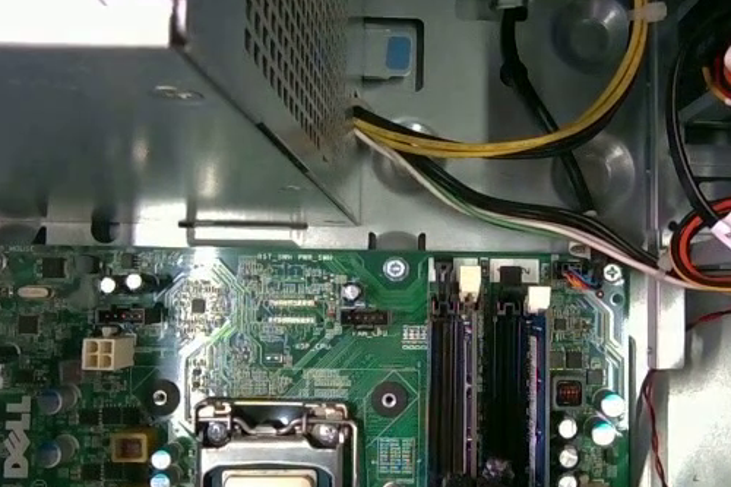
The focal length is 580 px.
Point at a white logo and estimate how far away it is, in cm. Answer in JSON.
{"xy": [18, 439], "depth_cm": 18.8}
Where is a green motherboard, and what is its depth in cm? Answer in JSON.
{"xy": [141, 373], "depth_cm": 19.0}
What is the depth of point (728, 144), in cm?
20.4
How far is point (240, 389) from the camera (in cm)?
19.1
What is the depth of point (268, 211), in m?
0.167
